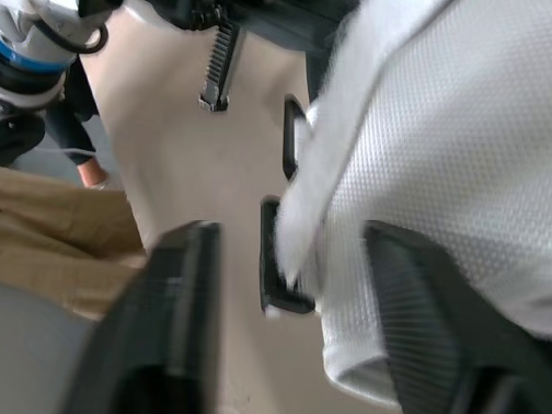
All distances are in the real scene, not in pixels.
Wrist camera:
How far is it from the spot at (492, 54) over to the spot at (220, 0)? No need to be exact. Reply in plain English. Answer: The straight-line distance between the spot at (492, 54) and the spot at (220, 0) is 10 cm.
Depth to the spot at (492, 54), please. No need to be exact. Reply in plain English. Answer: Measured from the camera, the spot at (492, 54) is 10 cm away.
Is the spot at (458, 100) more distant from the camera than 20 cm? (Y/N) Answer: N
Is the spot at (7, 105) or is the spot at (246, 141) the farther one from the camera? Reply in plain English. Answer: In terms of distance to the camera, between the spot at (7, 105) and the spot at (246, 141) the larger belongs to the spot at (7, 105).
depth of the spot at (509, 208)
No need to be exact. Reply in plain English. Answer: From where the picture was taken, the spot at (509, 208) is about 9 cm away.
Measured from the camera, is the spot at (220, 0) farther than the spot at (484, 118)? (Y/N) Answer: Y
